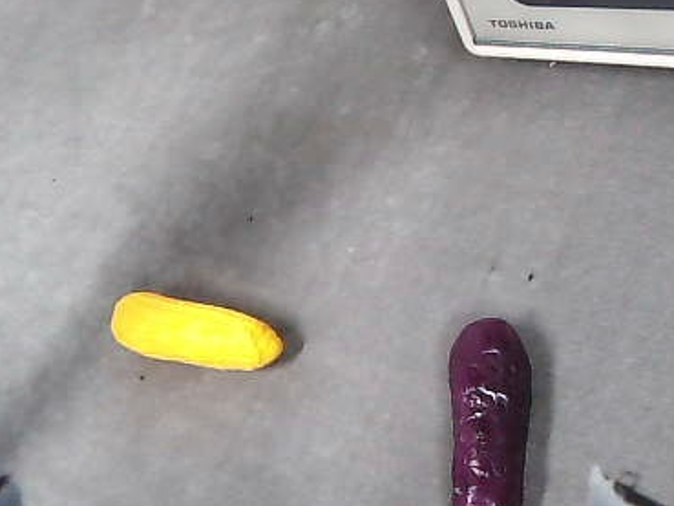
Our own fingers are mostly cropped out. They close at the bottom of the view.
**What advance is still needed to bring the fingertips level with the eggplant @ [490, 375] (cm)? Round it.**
About 28 cm.

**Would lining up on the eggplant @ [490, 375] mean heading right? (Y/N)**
Y.

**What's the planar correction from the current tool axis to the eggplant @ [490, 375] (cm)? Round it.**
Right 9 cm; down 10 cm.

